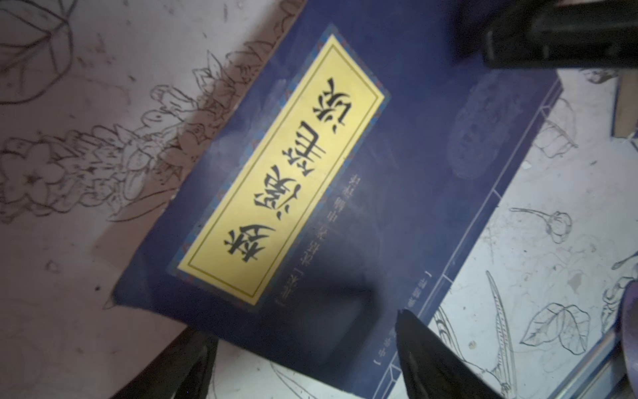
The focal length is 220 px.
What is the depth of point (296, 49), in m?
0.08
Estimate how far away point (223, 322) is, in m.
0.08
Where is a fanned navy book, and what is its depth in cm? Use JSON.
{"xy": [322, 222], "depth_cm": 8.8}
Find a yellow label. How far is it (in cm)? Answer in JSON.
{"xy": [236, 254], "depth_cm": 8.0}
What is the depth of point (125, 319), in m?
0.09
